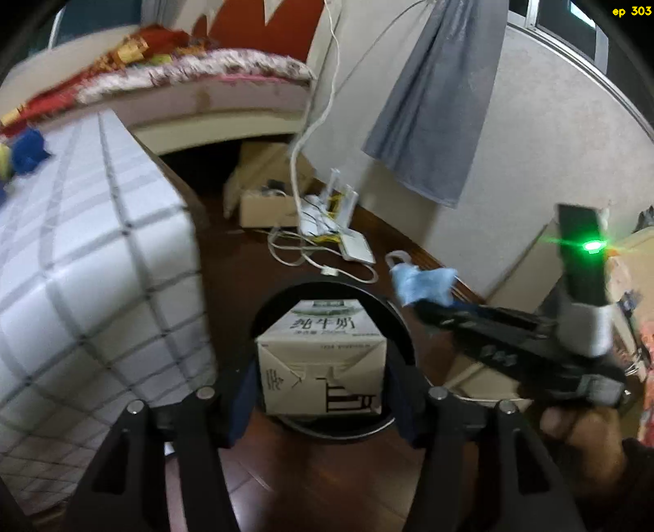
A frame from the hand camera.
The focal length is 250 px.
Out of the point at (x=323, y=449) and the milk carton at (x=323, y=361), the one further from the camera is the point at (x=323, y=449).
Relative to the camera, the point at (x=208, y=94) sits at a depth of 0.50 metres.
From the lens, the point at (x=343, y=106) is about 0.76 metres away.
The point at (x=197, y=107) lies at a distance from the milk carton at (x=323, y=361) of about 0.74 metres.
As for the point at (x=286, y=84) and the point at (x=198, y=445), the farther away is the point at (x=286, y=84).
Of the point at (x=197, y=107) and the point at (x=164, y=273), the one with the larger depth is the point at (x=197, y=107).
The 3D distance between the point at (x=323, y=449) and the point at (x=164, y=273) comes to 0.45 metres.
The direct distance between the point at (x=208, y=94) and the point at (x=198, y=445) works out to 0.77 metres.
